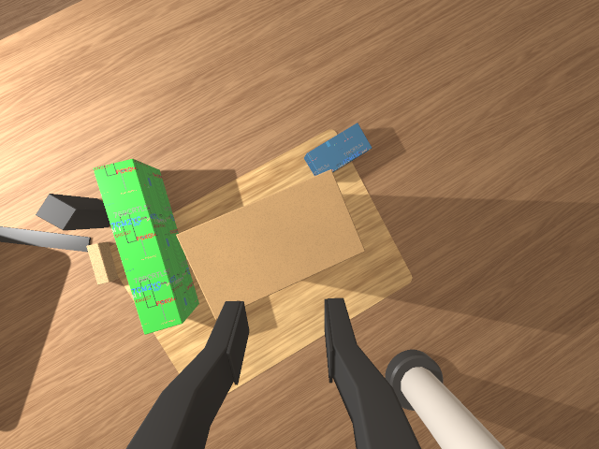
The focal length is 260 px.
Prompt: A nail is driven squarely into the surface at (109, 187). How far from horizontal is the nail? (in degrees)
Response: 90

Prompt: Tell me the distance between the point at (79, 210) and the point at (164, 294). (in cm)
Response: 14

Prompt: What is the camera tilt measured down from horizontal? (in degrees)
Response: 84

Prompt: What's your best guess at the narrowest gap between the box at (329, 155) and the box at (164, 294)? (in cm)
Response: 21

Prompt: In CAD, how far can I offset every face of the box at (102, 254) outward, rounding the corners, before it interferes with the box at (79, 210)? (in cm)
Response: 2

